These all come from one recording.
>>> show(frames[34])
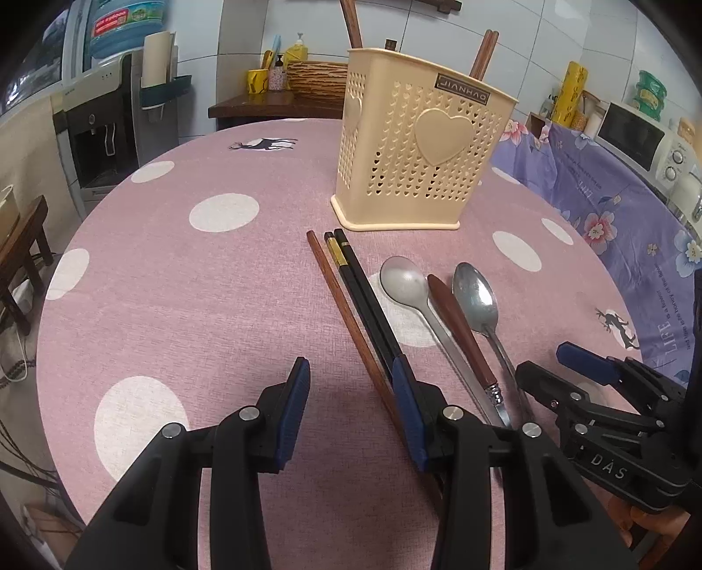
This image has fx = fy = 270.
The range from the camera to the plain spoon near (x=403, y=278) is 18.3 centimeters.
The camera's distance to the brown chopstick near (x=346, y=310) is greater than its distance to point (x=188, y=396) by 5.2 centimeters.
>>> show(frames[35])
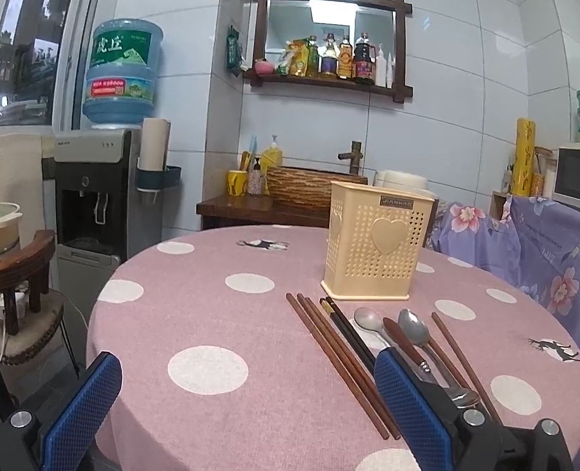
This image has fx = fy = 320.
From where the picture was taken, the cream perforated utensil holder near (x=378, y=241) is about 41.1 centimeters away.
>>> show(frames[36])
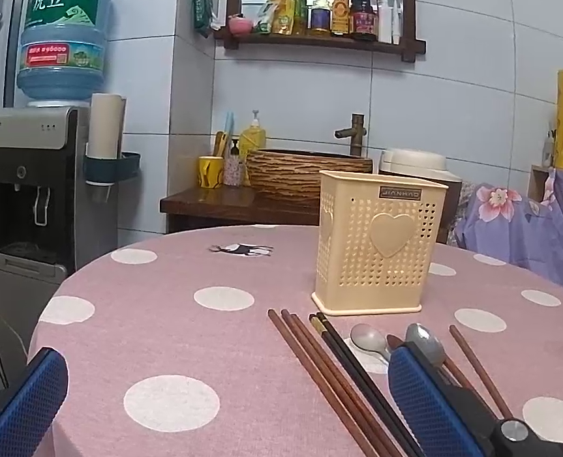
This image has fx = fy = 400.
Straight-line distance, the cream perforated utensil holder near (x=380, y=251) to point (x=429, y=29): 124.6 centimeters.
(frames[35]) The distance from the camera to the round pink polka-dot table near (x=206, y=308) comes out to 35.4 centimeters.
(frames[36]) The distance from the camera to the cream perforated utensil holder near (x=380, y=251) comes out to 43.2 centimeters.
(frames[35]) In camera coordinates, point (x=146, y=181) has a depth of 89.1 centimeters.
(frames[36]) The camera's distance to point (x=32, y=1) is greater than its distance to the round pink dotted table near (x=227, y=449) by 57.7 centimeters.
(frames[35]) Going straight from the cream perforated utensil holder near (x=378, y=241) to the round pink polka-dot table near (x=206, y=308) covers 23.7 centimeters.
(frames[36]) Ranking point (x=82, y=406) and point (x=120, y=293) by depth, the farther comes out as point (x=120, y=293).
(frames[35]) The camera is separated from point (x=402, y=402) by 8.5 centimeters.
